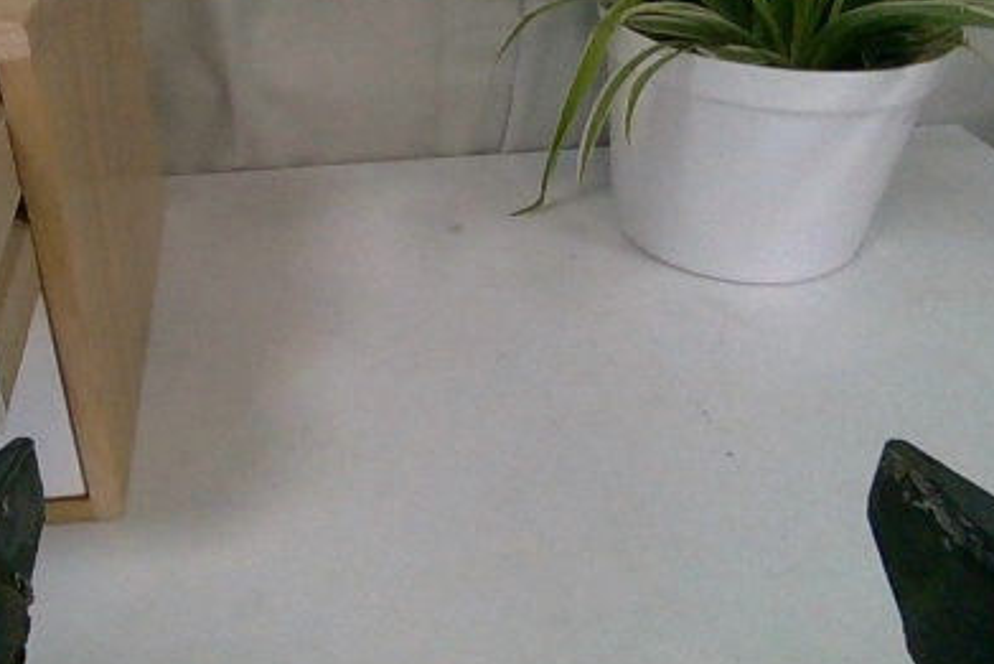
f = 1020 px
(1) After the wrist spins the camera 180 degrees about its viewing axis, where does the white pot near (751,169) appear, right or left?
Solution: left
(2) The white pot near (751,169) should sit in the middle of the final image. Trimming is not allowed, only adding canvas: which side, left or right?
Solution: right
